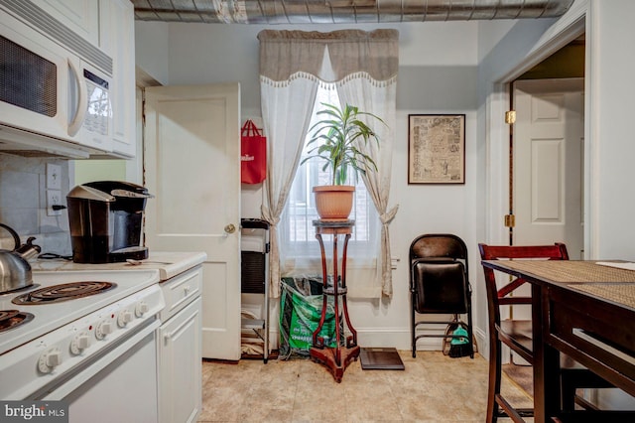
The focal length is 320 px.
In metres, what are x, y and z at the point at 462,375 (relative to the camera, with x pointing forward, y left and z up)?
(2.27, -1.03, -1.17)

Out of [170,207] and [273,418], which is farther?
[170,207]

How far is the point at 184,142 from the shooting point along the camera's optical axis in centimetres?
250

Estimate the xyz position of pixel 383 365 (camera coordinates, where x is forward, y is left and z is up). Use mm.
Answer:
(2357, -487, -1139)

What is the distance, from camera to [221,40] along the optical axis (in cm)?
270

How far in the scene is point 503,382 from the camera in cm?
217

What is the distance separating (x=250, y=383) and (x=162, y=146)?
6.18 ft

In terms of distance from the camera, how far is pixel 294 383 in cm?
215

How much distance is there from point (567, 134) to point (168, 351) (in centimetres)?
292

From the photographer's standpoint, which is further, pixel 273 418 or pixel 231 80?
pixel 231 80

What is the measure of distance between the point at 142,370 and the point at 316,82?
2.27 metres

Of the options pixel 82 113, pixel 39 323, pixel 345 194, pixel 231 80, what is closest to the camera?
pixel 39 323

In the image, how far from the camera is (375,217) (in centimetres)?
265

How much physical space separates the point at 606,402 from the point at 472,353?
1.11 m

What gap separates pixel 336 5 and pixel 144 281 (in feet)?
5.62

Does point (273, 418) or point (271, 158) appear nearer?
point (273, 418)

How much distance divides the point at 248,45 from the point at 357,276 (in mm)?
2147

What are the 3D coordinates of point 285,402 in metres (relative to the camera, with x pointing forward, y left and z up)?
(1.95, 0.20, -1.17)

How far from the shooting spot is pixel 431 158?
268cm

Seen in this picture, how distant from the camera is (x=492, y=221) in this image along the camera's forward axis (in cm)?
245

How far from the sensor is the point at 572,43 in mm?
2471

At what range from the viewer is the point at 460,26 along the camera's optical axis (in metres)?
2.67

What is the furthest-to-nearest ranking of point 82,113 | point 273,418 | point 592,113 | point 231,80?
point 231,80 → point 273,418 → point 592,113 → point 82,113
